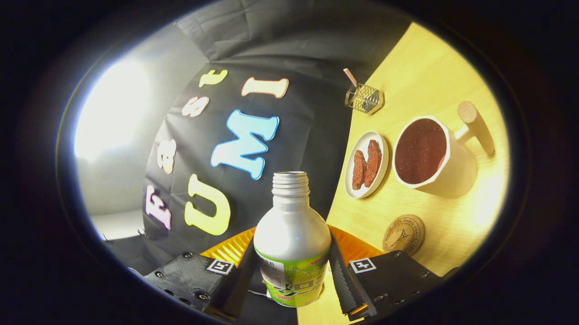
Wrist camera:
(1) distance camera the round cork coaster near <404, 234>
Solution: It's roughly 15.5 centimetres from the lens.
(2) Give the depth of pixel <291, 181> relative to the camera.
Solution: Close to 10.2 centimetres.
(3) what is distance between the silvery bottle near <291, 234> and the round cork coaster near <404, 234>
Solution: Looks like 19.2 centimetres.
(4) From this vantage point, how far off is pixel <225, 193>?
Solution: That's 61.4 centimetres.
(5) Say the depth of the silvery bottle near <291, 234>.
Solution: Around 9.2 centimetres.
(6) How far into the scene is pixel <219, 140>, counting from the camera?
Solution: Pixel <219, 140> sits about 66.7 centimetres away.
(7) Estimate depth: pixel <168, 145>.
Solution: Its depth is about 71.1 centimetres.
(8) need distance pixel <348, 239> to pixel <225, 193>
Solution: I'd say 62.5 centimetres.
